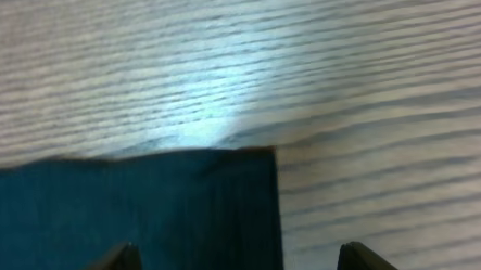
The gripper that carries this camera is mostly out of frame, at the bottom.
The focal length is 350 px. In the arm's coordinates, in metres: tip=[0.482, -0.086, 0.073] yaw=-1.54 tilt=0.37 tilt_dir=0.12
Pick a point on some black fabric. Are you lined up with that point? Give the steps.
Black fabric: at (0, 231)
Going straight down, the gripper lands at: (243, 192)
Offset right in the image ≈ -0.127 m
Offset up in the image ≈ -0.023 m
Image right, in the arm's axes = (cos(yaw), sin(yaw)) = (cos(-1.54), sin(-1.54)) = (0.031, -1.000)
Image up, in the arm's axes = (-sin(yaw), cos(yaw)) = (1.000, 0.031)
Move = offset right × image right + offset up × image up = -0.127 × (0.031, -1.000) + (-0.023) × (1.000, 0.031) = (-0.027, 0.126) m
Target = tip + move = (0.482, -0.086) + (-0.027, 0.126) = (0.455, 0.040) m
Distance to move = √((-0.027)² + 0.126²) = 0.129 m
Lined up (within 0.02 m)? 0.129 ≥ 0.02, so no
